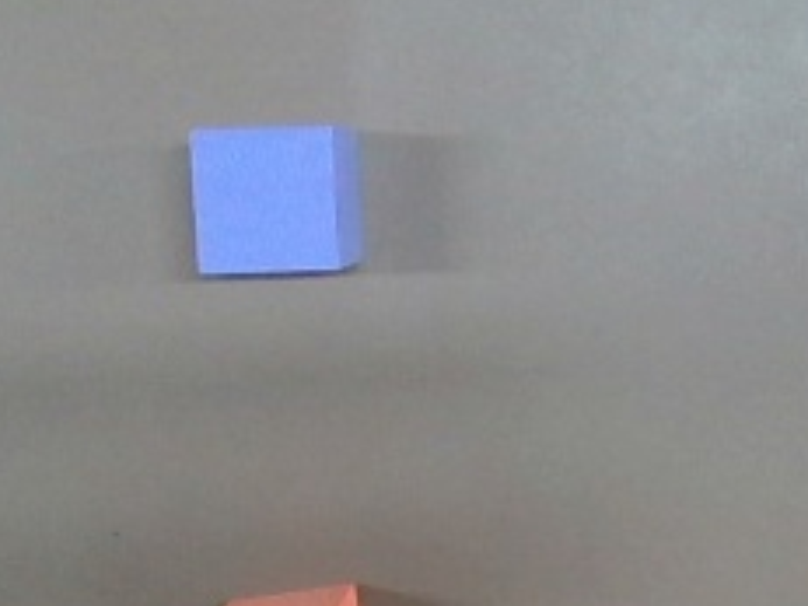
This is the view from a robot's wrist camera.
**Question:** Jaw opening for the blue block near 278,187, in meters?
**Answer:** Around 0.068 meters.

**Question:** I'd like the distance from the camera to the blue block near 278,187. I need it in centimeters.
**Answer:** Around 56.2 centimeters.

